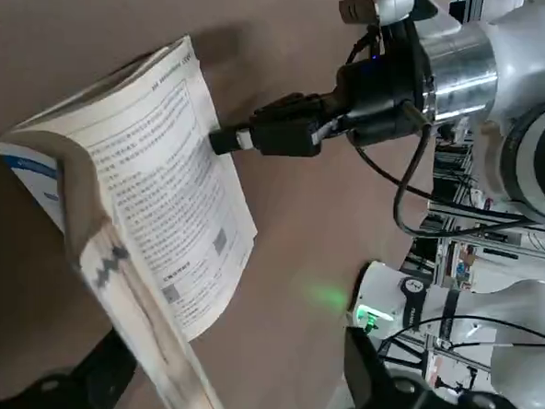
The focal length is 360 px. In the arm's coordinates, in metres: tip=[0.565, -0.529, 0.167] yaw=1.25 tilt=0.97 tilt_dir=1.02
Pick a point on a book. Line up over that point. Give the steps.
Book: pixel (119, 163)
Where the gripper would land: (57, 244)
Error right in the image ≈ 0.038 m
Error up in the image ≈ 0.055 m
Image right, in the arm's axes = (cos(yaw), sin(yaw)) = (cos(1.25), sin(1.25)) = (0.315, 0.949)
Image up, in the arm's axes = (-sin(yaw), cos(yaw)) = (-0.949, 0.315)
Move = error right × image right + error up × image up = 0.038 × (0.315, 0.949) + 0.055 × (-0.949, 0.315) = (-0.040, 0.053) m
Goal = tip + move = (0.565, -0.529) + (-0.040, 0.053) = (0.525, -0.476) m
Distance to move = √((-0.040)² + 0.053²) = 0.066 m
Already lined up (within 0.02 m)? 0.066 ≥ 0.02, so no
